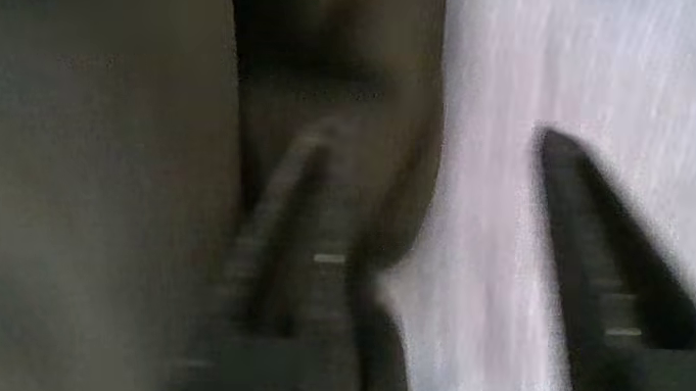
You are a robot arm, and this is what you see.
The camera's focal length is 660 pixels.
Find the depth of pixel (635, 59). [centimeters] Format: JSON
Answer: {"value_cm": 17.1}
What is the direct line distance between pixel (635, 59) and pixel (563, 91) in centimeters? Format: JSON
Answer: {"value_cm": 2.1}
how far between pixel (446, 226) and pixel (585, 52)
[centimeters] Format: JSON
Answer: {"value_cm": 6.1}
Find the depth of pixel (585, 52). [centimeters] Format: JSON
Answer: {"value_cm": 17.2}
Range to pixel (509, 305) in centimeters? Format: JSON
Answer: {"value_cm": 19.5}
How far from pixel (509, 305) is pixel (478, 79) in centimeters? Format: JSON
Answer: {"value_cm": 6.8}
